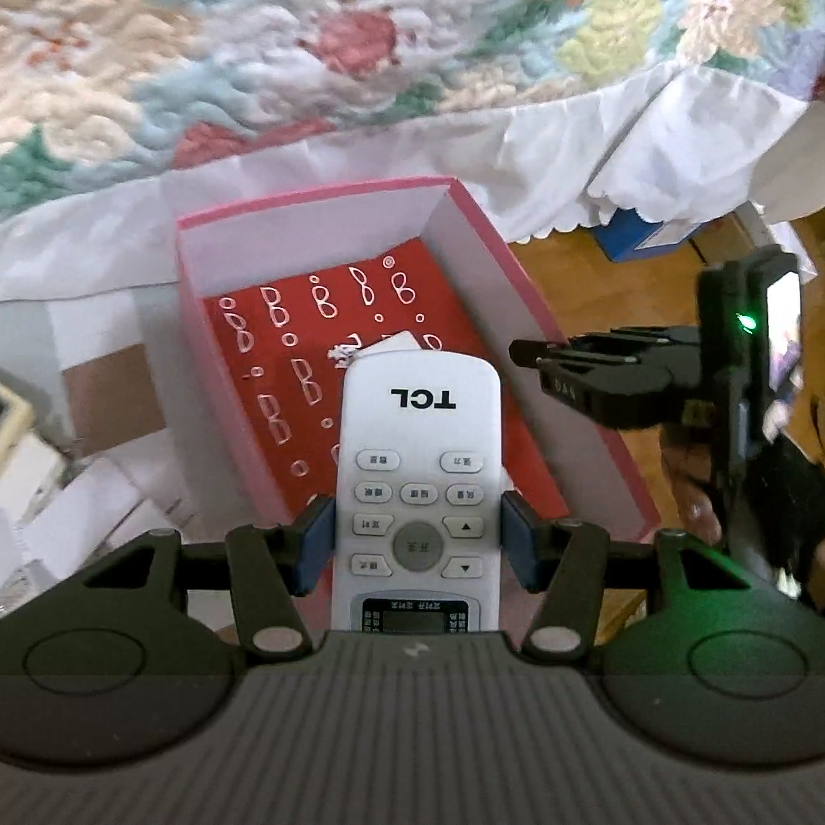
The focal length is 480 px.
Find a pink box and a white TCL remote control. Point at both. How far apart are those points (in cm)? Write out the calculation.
Pink box: at (243, 244), depth ≈ 28.7 cm
White TCL remote control: at (419, 459), depth ≈ 14.1 cm
Gap in the image plane ≈ 16.3 cm
Depth gap = 28.7 - 14.1 = 14.6 cm
Straight-line distance = sqrt(gap in the image plane^2 + depth gap^2) = sqrt(16.3^2 + 14.6^2) = 21.9 cm
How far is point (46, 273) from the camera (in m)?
0.255
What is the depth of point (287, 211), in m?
0.282
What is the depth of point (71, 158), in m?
0.205
